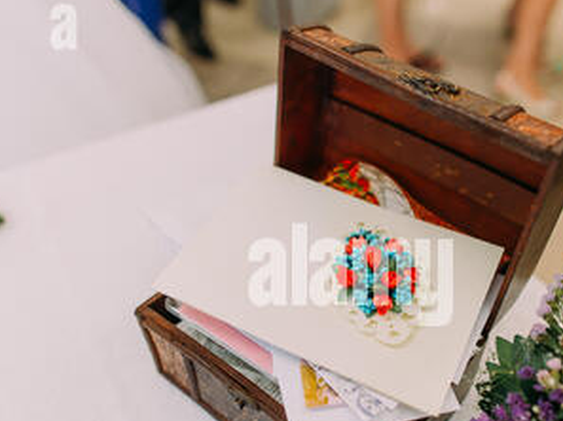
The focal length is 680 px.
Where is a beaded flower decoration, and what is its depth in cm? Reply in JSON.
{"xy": [378, 285], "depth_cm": 47.9}
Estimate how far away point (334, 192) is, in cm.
54.2
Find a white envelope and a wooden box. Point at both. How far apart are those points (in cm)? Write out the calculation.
White envelope: at (328, 327), depth: about 46.1 cm
Wooden box: at (440, 175), depth: about 51.9 cm
Offset in the image plane: about 14.1 cm
Depth offset = 51.9 - 46.1 = 5.8 cm
Total distance = sqrt(offset in the image plane^2 + depth offset^2) = sqrt(14.1^2 + 5.8^2) = 15.2 cm
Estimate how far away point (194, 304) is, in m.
0.459
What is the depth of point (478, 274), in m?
0.489
